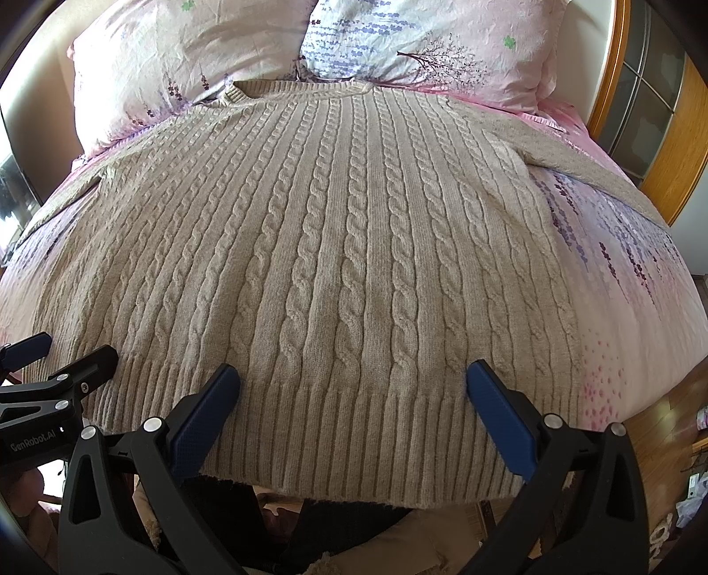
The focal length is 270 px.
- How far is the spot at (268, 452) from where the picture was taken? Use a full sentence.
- Along the camera's viewing axis, the spot at (268, 452) is 3.7 inches out.
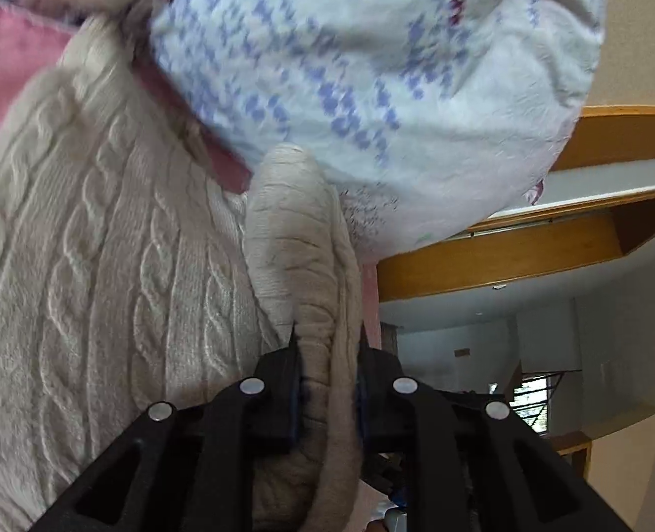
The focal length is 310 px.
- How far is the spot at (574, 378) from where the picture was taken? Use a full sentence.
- Along the camera's viewing axis, the spot at (574, 378) is 146.1 inches out.
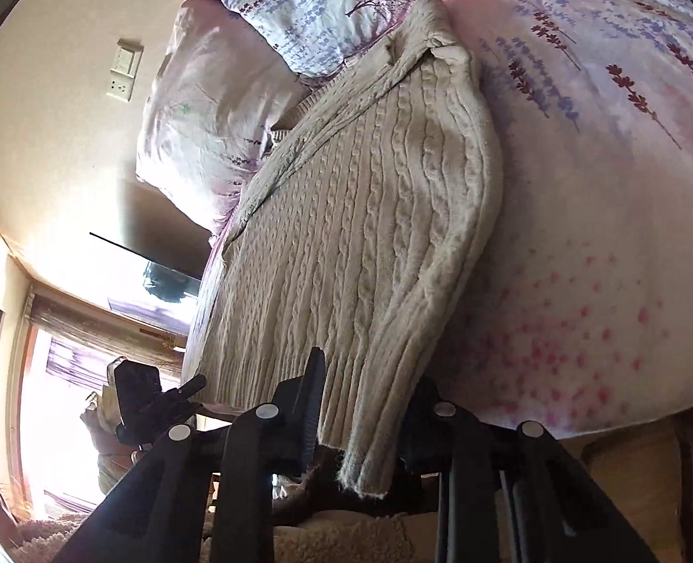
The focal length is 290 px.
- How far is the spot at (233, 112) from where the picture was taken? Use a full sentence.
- Along the camera's viewing axis, the spot at (233, 112) is 17.6 inches out.
